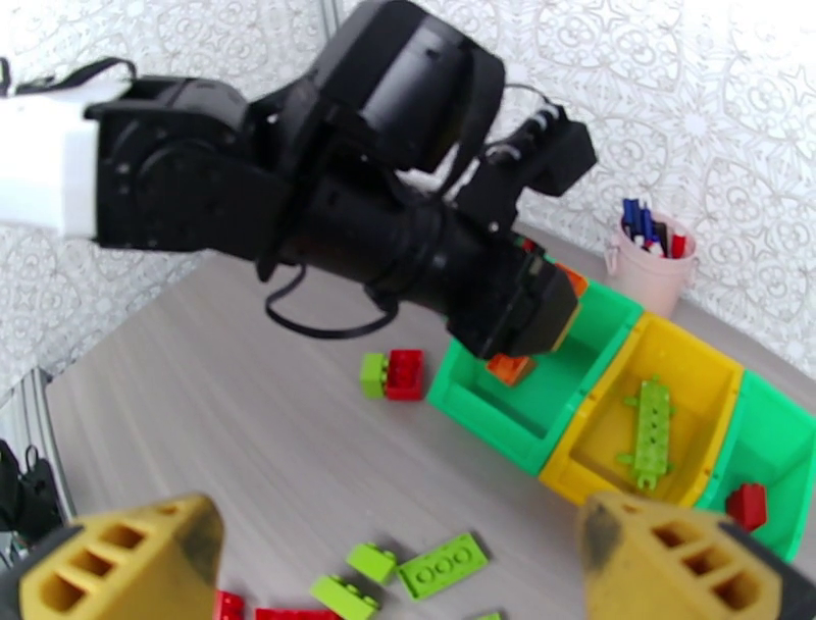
Relative to the hand, does the yellow bin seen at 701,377 fall on the left or right? Reply in plain English.
Right, judging by the image.

Tell me how far into the scene the yellow bin sits, measured from the camera. (in cm) Reply in plain English.
That's 32.2 cm.

Given the gripper's current pointing direction, how far ahead of the fingertips is the red lego seen at 403,383 in cm? Reply in plain English.
26.8 cm from the fingertips.

To get my fingers lined up with the red lego seen at 403,383, which way and how far do I move sideways in cm? Reply in plain English.
Probably 0.3 cm to the left.

